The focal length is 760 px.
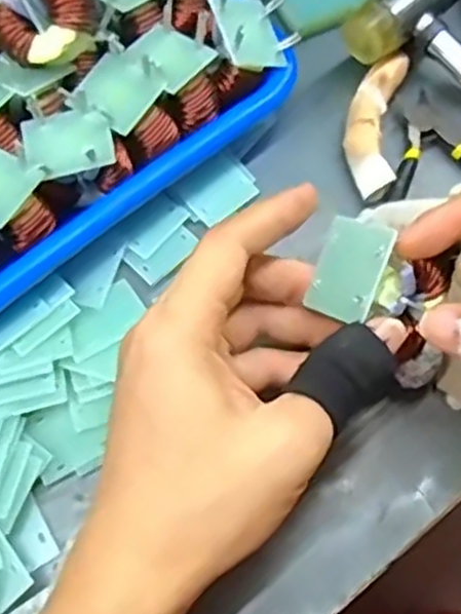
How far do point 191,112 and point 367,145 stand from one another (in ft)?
0.261

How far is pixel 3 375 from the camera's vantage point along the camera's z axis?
0.977ft

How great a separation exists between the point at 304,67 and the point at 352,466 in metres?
0.196

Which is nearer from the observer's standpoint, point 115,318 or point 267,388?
point 267,388

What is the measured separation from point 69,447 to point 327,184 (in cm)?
16.1

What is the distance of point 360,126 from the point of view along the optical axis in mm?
340

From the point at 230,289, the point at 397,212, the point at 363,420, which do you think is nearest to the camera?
the point at 230,289

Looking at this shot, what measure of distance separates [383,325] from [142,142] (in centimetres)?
13.2

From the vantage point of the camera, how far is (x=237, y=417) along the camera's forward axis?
22.9 centimetres

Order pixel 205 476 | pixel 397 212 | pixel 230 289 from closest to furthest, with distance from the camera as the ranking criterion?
1. pixel 205 476
2. pixel 230 289
3. pixel 397 212

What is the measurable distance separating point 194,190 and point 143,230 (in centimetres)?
2.9

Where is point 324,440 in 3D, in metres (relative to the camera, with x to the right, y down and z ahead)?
(0.029, 0.041, 0.234)

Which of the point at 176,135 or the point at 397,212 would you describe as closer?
the point at 397,212

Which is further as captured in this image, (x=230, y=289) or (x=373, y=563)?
(x=373, y=563)

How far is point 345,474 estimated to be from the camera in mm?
300

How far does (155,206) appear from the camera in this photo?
33.6 centimetres

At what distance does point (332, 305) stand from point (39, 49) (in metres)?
0.154

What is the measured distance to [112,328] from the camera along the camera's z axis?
0.314m

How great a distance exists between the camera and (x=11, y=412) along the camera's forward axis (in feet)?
0.962

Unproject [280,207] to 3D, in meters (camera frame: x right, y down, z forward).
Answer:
(0.017, -0.034, 0.262)

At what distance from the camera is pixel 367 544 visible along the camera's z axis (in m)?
0.288

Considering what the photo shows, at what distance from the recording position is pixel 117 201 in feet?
1.033

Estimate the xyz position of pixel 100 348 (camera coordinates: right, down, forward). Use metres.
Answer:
(-0.052, 0.017, 0.309)
